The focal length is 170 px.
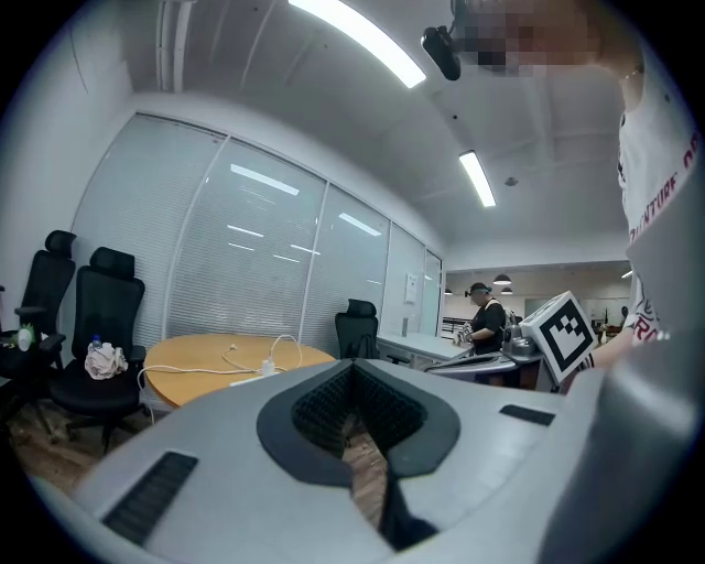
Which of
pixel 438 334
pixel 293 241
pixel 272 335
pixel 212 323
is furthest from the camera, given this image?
pixel 438 334

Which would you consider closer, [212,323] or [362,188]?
[212,323]

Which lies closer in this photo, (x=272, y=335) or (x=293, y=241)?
(x=272, y=335)

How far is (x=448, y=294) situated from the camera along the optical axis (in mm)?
4325

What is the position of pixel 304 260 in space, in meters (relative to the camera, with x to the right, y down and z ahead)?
(-0.431, -0.165, 1.475)

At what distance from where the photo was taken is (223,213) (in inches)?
41.03

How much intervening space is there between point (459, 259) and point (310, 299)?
140.08 inches

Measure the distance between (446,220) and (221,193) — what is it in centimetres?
396.1

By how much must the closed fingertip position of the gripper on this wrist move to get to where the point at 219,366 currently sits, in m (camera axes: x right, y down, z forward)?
(-0.561, 0.315, 0.429)

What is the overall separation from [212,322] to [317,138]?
7.040ft

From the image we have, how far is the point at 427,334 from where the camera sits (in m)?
2.95

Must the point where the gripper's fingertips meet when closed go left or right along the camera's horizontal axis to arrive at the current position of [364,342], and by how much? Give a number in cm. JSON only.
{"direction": "right", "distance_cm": 9.8}

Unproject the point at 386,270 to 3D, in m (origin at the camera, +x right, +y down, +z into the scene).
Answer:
(0.455, -0.109, 2.178)

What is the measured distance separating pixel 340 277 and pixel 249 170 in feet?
4.35

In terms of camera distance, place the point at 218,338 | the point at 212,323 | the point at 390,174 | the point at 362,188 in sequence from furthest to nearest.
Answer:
the point at 390,174, the point at 362,188, the point at 212,323, the point at 218,338

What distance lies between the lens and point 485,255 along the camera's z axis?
310.6 centimetres

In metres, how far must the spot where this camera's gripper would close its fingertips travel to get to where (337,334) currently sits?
1.36

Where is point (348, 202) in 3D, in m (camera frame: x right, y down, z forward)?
(-0.038, -0.888, 1.821)

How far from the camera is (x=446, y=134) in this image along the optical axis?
1.66 meters

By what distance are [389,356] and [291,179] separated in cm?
193.2

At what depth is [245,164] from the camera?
112.0cm

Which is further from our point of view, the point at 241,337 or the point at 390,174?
the point at 390,174

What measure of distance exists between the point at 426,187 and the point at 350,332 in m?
2.88

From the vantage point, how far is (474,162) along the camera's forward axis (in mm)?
1425

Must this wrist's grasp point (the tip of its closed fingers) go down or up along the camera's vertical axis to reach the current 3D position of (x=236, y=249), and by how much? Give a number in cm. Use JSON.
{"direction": "up", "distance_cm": 27.7}

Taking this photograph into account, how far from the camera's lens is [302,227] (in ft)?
4.81

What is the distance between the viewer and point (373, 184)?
2.13 metres
